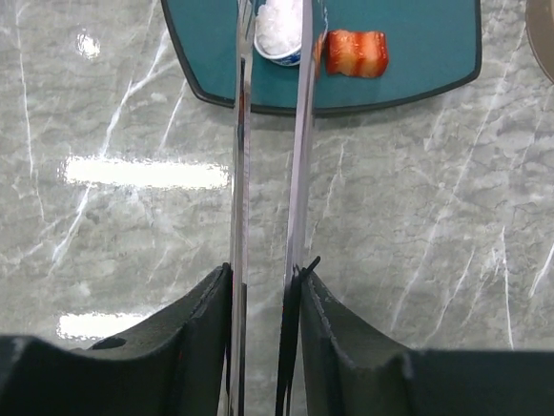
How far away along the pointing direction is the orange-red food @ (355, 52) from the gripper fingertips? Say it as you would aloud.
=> twelve centimetres
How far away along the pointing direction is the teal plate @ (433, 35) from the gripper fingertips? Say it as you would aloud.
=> fifteen centimetres
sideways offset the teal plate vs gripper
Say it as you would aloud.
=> right by ten centimetres
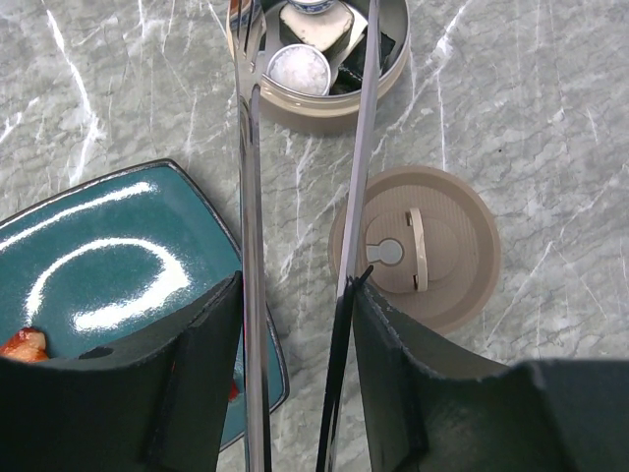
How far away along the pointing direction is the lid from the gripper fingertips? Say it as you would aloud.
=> eight centimetres
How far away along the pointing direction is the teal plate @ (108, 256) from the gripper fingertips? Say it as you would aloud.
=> six centimetres
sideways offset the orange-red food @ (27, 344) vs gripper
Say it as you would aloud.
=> left by seventeen centimetres
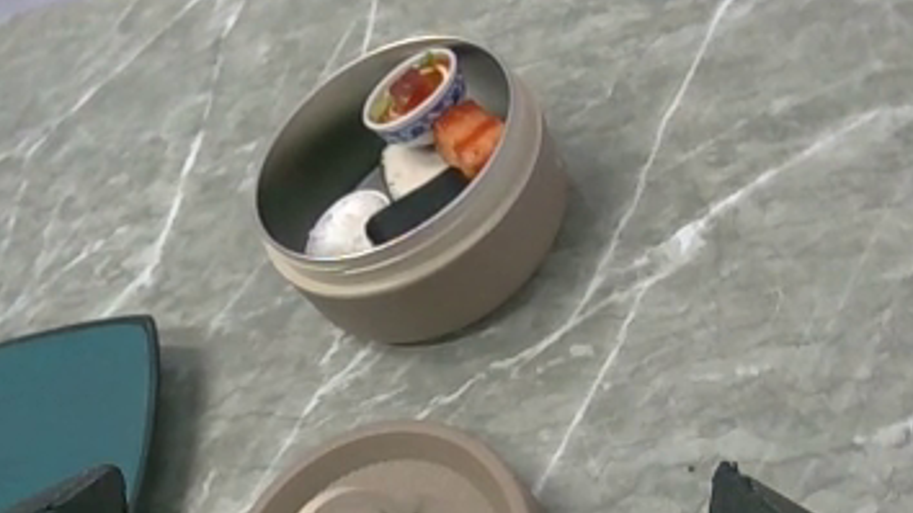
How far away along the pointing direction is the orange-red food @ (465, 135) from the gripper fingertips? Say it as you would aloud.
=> twenty-two centimetres
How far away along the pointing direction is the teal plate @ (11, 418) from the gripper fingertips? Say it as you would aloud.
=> nineteen centimetres
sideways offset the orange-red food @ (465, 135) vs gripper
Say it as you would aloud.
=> right by one centimetre
